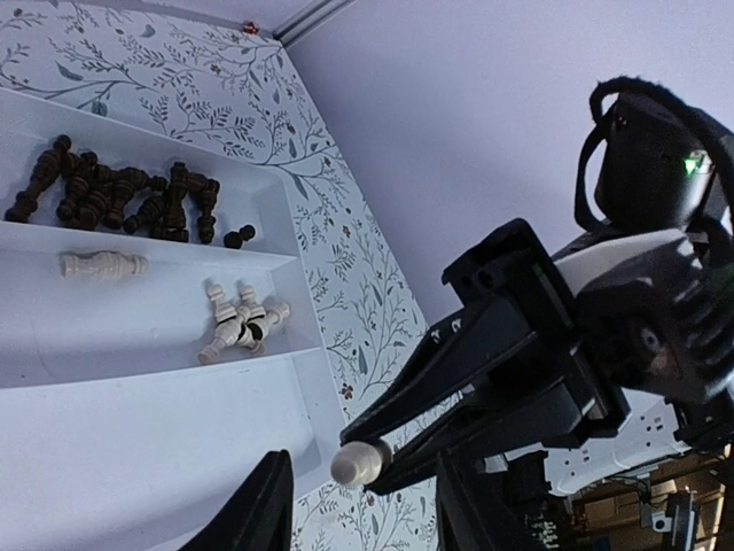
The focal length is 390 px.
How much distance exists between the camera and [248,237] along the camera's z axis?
11.90 inches

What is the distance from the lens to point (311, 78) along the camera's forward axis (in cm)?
59.9

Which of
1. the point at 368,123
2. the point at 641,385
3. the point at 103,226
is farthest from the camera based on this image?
the point at 368,123

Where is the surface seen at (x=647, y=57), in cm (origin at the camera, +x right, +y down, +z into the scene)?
(41.6, -31.1, 41.0)

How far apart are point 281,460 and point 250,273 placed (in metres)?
0.252

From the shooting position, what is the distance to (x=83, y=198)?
197 millimetres

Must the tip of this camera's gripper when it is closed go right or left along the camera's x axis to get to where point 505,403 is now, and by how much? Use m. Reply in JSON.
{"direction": "right", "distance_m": 0.051}

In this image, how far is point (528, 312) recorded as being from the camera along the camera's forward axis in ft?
0.441

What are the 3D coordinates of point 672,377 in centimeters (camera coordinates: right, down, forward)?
(7.6, 2.6, 7.3)

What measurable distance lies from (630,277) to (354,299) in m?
0.387

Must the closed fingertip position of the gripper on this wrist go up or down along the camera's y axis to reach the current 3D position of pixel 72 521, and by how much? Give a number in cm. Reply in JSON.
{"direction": "down", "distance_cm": 7.8}

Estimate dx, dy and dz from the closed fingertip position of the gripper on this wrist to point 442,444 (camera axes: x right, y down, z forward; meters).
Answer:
(0.027, 0.009, 0.033)

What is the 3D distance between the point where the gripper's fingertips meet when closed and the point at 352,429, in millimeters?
37

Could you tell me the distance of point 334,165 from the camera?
1.766ft

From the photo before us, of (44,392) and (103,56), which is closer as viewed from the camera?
(44,392)

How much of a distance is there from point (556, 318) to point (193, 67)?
39.7 cm

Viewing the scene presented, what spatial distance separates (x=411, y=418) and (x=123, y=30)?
1.274 ft

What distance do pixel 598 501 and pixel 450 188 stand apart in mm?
4802

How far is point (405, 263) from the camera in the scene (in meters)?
0.650

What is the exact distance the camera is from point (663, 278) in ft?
0.215

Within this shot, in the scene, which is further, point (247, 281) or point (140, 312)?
point (247, 281)

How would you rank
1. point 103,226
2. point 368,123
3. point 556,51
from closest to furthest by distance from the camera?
point 103,226
point 556,51
point 368,123

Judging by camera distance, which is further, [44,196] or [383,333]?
[383,333]

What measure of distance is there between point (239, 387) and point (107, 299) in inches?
4.53

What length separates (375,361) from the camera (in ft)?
1.469

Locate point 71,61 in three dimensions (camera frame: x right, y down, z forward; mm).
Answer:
(-226, -162, 215)

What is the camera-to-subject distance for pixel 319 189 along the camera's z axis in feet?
1.566
